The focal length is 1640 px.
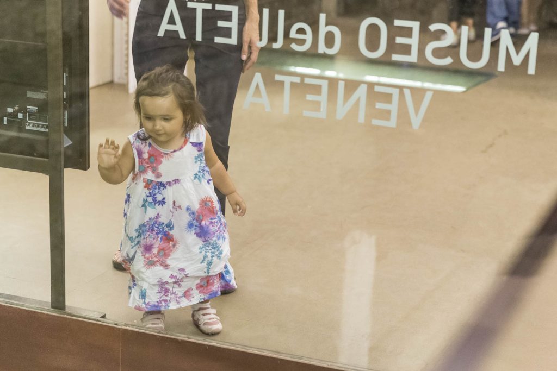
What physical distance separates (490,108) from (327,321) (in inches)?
38.9

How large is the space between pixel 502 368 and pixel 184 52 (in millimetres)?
1184

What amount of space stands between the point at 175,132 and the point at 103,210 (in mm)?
617

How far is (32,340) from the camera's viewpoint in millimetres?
4937

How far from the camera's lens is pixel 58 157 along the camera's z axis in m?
4.74

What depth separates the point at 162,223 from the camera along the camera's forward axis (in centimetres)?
448

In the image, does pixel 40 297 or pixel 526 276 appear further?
pixel 40 297

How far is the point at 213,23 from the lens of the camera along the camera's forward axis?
166 inches

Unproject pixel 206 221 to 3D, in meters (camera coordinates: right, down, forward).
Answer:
(-0.20, 0.10, 4.51)

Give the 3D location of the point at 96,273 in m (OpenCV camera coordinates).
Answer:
(-0.55, 0.27, 4.97)

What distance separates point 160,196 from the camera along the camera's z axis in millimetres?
4434

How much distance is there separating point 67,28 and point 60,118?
0.94 ft

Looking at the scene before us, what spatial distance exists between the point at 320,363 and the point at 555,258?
78 centimetres

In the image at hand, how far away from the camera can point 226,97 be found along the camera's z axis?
4.34 m

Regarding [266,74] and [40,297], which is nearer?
[266,74]

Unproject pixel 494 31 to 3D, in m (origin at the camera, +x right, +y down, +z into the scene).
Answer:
(0.49, -0.35, 3.72)

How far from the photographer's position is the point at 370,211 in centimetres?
435

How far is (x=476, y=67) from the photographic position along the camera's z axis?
3.81 m

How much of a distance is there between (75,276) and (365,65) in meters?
1.40

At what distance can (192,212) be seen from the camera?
4.47 m
